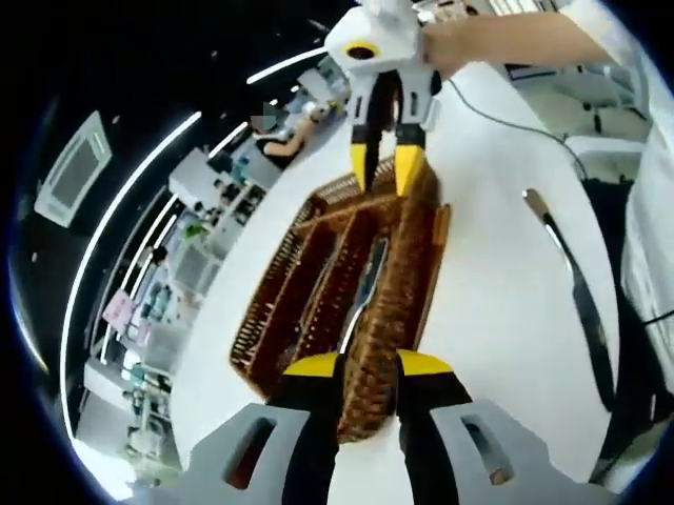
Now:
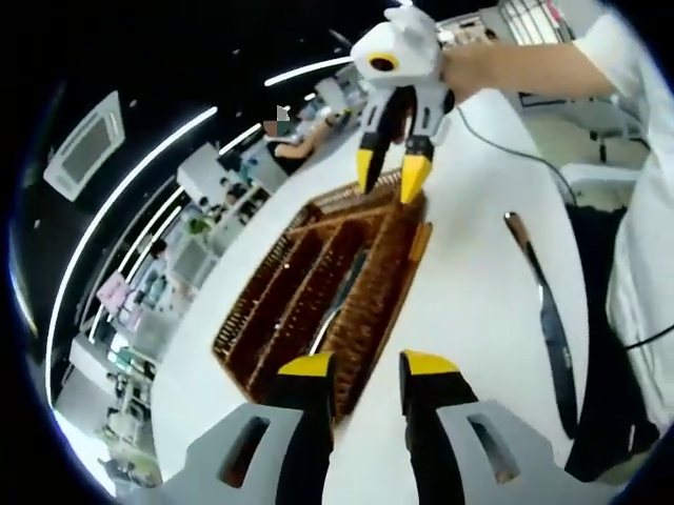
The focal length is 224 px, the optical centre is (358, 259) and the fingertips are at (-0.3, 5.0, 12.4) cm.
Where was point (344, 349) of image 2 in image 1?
[381, 349]
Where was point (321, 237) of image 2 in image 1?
[334, 229]
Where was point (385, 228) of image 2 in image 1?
[406, 215]
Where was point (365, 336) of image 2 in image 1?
[399, 332]
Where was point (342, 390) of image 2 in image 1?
[382, 392]
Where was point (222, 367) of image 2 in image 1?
[244, 379]
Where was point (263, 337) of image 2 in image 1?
[284, 342]
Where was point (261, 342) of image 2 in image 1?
[282, 347]
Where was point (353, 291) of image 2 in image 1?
[384, 287]
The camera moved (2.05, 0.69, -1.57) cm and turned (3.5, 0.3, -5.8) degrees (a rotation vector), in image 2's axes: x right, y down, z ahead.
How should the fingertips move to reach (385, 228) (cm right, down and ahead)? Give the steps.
Same point in image 1: (406, 215)
Lens distortion: small
With the camera's turn undone = (406, 215) rotated by (-3.5, -0.3, 5.8) degrees = (408, 234)
Parallax in x = 408 - 385 = 23 px
Pixels from centre = 408 - 358 = 50 px
Depth = (focal length × move right - pixels from centre × move ahead) / parallax = (224 × 2.05 - 50 × (-1.57)) / 23 = (459.2 - (-78.5)) / 23 = 537.7 / 23 = 23.4 cm
Right of the camera = (x - centre x) × depth / focal length = (385 - 358) × 23.4 / 224 = 2.8 cm
Down from the camera = (y - centre y) × depth / focal length = (228 - 259) × 23.4 / 224 = -3.2 cm
Offset = (right, down, depth) - fingertips = (2.8, -3.2, 23.4) - (-0.3, 5.0, 12.4) = (3.1, -8.2, 11.0) cm
Would the fingertips close on that exact spot? no
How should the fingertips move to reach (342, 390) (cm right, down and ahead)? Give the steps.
Same point in image 1: (382, 392)
Lens distortion: too large to triangulate
Estimated depth ≈ 16.6 cm
Right of the camera ≈ -1.3 cm
Down from the camera ≈ 11.2 cm
Offset = (right, down, depth) - fingertips = (-1.3, 11.2, 16.6) - (-0.3, 5.0, 12.4) = (-1.0, 6.2, 4.2) cm
Would the fingertips close on that exact spot? no
